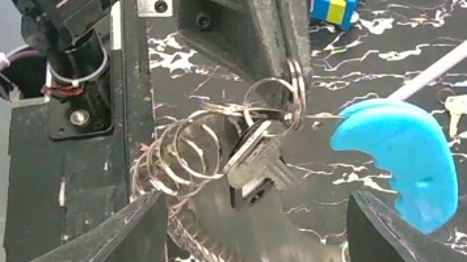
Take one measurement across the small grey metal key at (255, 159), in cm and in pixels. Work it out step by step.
Actual size: about 1.8 cm
Opposite edges: (224, 168), (279, 153)
Size in pixels = sqrt((279 - 224)^2 + (168 - 153)^2) = 57 px
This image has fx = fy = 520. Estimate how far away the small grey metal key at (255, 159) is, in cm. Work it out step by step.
Distance from the camera = focal length * actual size / size in pixels = 520 * 1.8 / 57 = 16.4 cm
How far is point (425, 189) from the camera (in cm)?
17.7
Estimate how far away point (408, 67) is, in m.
0.616
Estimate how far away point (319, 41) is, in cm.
63.9
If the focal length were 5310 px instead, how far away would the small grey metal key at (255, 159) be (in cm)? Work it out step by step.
Distance from the camera = focal length * actual size / size in pixels = 5310 * 1.8 / 57 = 167.7 cm
